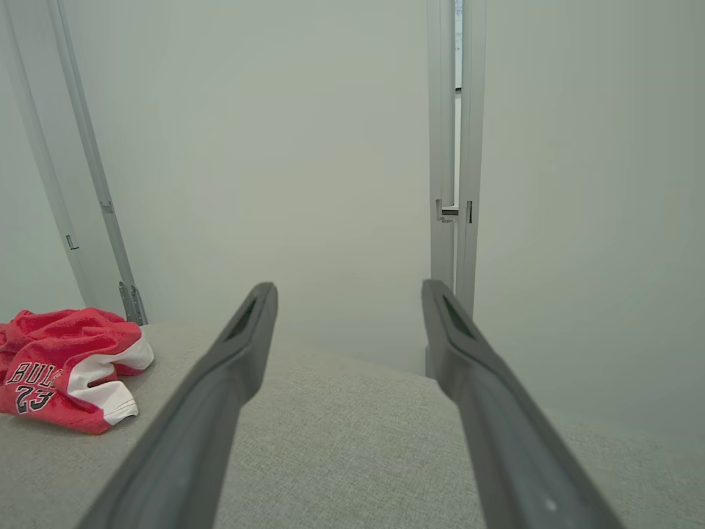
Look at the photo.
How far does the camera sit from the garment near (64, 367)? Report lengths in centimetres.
~33.2 cm
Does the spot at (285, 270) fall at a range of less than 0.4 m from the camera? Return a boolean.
false
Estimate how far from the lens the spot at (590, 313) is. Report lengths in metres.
~0.536 m
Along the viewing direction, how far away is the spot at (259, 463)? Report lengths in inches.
~10.9 in
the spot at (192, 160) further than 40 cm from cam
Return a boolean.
true
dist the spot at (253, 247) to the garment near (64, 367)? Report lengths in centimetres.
~52.8 cm
